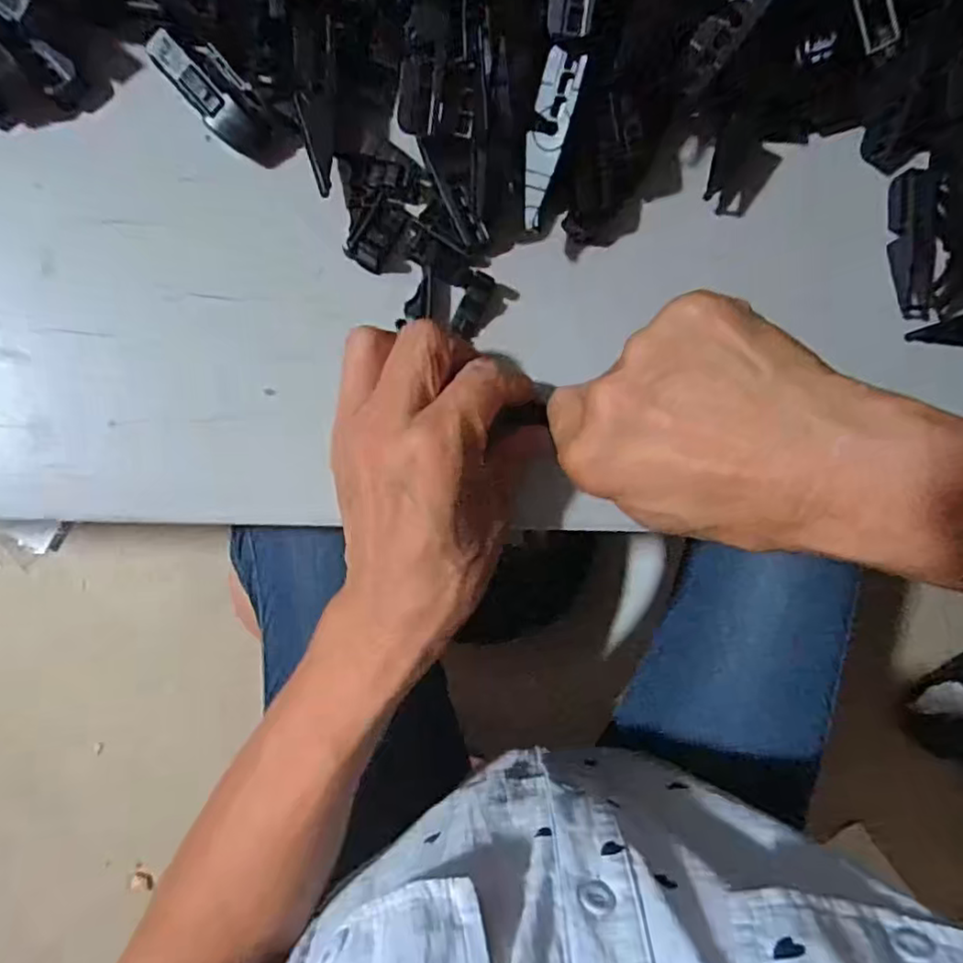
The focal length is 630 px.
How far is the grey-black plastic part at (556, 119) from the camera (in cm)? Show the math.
Endpoints: (568, 53), (524, 226)
Real size: about 7.0 cm
Size in pixels = sqrt((568 - 524)^2 + (226 - 53)^2) = 179 px
Depth = focal length * real size / size in pixels = 630 * 7.0 / 179 = 24.6 cm
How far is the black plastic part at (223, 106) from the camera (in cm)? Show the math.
Endpoints: (153, 32), (284, 161)
Real size: about 7.5 cm
Size in pixels = sqrt((284 - 153)^2 + (161 - 32)^2) = 184 px
Depth = focal length * real size / size in pixels = 630 * 7.5 / 184 = 25.7 cm
